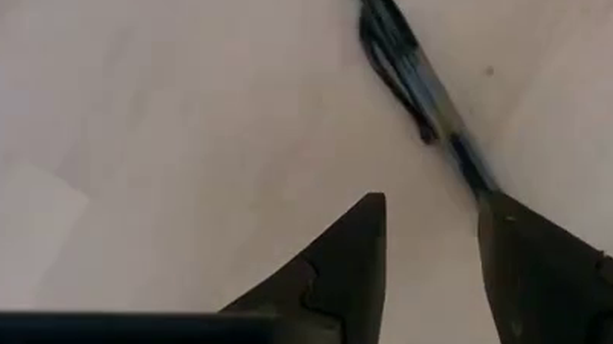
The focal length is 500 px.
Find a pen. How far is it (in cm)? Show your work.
Pixel: (410, 86)
Edges: (395, 95), (435, 72)
Size in pixels = √((435 - 395)² + (95 - 72)²) = 46 px
Actual size ≈ 1.3 cm
Depth = focal length · actual size / size in pixels = 500 · 1.3 / 46 = 14.1 cm
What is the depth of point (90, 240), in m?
0.148
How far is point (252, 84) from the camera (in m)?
0.146
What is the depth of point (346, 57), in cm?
14.6
